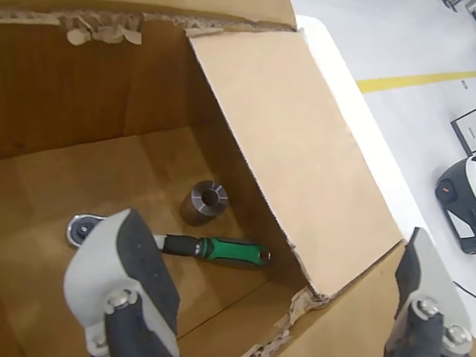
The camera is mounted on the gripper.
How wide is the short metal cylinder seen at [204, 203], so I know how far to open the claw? 3.8 centimeters, roughly.
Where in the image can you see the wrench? [216, 251]
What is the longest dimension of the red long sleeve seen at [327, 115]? I can't see the red long sleeve here.
